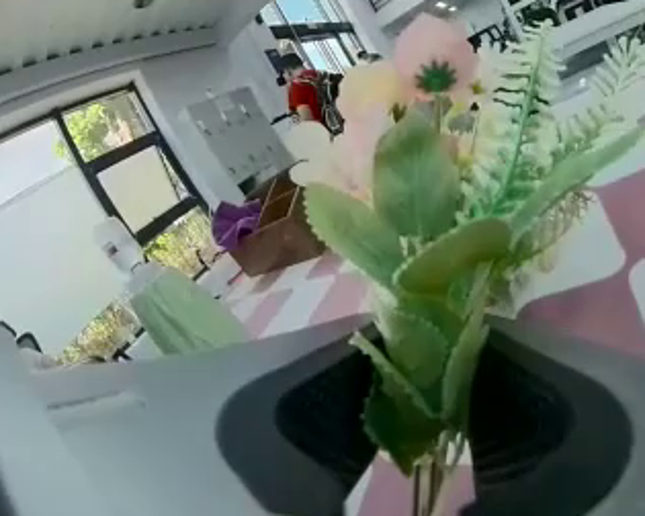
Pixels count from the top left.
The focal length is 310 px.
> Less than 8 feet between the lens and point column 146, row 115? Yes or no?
no
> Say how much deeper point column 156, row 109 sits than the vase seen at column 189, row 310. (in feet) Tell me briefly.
About 9.7 feet further away.
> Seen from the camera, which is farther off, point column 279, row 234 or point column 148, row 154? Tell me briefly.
Point column 148, row 154, I'd say.
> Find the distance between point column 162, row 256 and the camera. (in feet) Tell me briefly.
Maybe 11.2 feet.
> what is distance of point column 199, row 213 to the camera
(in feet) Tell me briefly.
12.2 feet, roughly.
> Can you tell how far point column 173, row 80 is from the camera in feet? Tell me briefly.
10.6 feet or so.
